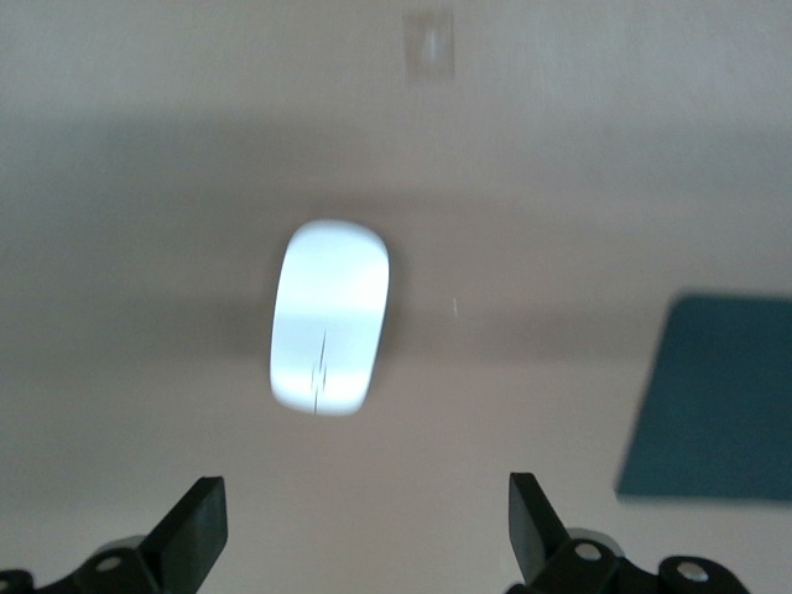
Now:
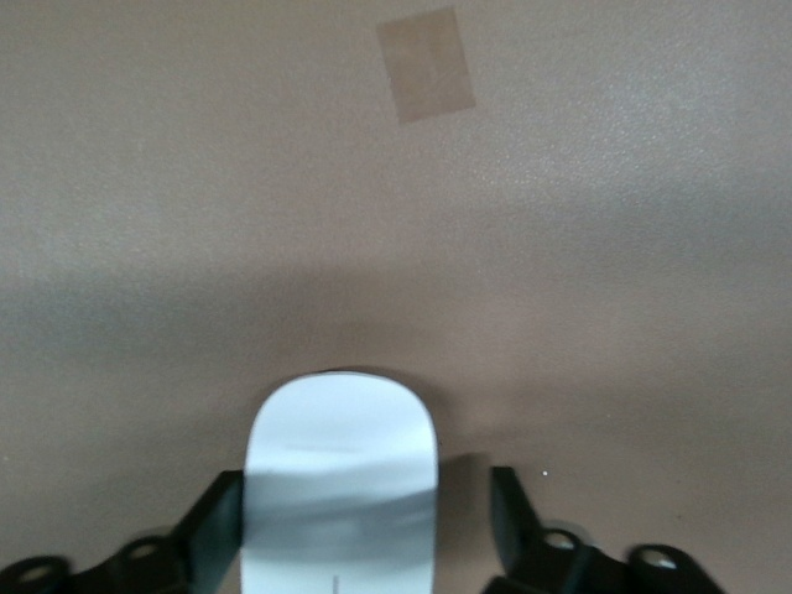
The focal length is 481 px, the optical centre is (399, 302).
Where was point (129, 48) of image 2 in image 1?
out of view
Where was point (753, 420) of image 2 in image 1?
[575, 294]
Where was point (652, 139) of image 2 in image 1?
[555, 118]
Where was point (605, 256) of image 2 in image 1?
[512, 185]
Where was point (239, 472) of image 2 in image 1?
[279, 273]
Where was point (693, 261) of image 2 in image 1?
[562, 197]
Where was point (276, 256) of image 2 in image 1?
[318, 149]
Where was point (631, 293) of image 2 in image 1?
[523, 209]
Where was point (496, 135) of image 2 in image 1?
[463, 98]
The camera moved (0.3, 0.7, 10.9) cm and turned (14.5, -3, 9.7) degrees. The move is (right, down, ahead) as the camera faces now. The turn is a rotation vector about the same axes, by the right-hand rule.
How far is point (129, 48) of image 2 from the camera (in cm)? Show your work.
Same point in image 1: out of view, so can't triangulate
Depth ≈ 13.9 cm
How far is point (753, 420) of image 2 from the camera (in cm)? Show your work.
Same point in image 1: (575, 294)
Lens distortion: small
With the camera's turn undone = (575, 294) rotated by (-14.5, 3, -9.7) degrees = (615, 385)
Disparity in x = 615 − 753 = -138 px
Pixels from centre = 615 − 399 = 216 px
Depth = (focal length × move right − pixels from centre × move ahead) ÷ disparity = (481 × 0.3 − 216 × 10.9) ÷ (-138) = (144.3 − 2354.4) ÷ (-138) = -2210.1 ÷ (-138) = 16.0 cm
